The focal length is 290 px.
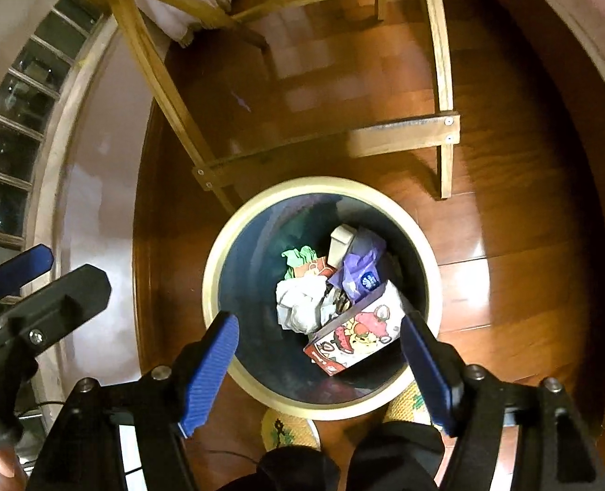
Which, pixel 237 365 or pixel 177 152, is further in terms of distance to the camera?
pixel 177 152

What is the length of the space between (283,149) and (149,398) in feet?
1.273

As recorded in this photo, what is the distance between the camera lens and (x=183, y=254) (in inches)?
25.14

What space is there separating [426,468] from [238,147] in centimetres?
74.1

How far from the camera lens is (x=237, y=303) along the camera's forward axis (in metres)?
0.347

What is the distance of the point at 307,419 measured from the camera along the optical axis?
1.571ft

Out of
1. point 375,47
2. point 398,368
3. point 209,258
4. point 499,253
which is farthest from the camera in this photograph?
point 375,47

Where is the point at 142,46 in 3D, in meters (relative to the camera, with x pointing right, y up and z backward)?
(-0.246, 0.292, -0.300)

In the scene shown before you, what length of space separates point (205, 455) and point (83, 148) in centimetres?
78.6

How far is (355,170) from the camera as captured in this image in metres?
0.543

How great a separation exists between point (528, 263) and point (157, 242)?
82.3 cm

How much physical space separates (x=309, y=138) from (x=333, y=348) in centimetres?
28.7

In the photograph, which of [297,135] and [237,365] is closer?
[237,365]

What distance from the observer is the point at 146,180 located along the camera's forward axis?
65.0 cm

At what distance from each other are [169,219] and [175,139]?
23.2cm

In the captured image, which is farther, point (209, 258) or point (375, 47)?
point (375, 47)

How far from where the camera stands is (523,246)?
0.419m

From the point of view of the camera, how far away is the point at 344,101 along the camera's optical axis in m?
0.583

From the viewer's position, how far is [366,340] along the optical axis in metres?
0.304

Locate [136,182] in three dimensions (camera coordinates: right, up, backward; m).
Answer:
(-0.422, 0.156, -0.626)

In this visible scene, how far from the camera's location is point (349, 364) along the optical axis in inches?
12.72

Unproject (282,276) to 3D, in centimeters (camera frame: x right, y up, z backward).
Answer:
(-3.2, -4.8, -44.4)

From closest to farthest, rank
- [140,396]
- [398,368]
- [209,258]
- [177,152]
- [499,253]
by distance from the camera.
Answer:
[140,396]
[398,368]
[209,258]
[499,253]
[177,152]
